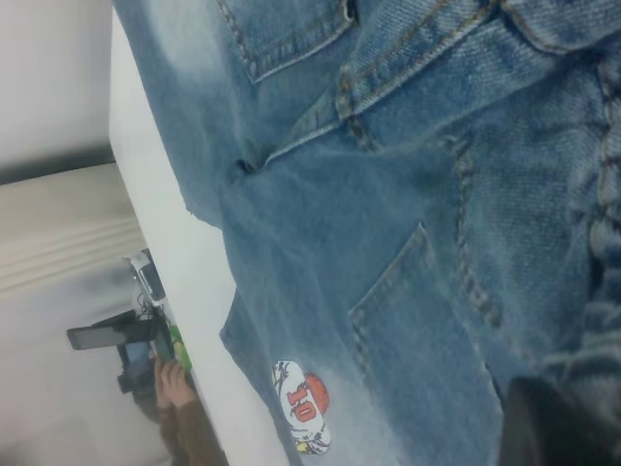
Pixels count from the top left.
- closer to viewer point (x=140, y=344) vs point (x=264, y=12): point (x=264, y=12)
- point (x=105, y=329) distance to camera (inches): 96.6
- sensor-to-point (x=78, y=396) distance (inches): 131.3
